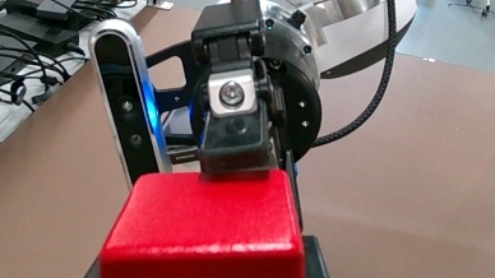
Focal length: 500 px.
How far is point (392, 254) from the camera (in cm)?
69.7
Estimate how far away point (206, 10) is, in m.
0.26
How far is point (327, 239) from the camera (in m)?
0.70
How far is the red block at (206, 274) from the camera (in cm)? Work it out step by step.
Real size ≈ 5.2 cm
Edge pixels: (101, 277), (304, 272)
Size in pixels = √((304 − 101)² + (277 − 272)²) = 203 px
Distance = focal length × real size ÷ size in pixels = 500 × 5.2 ÷ 203 = 12.8 cm
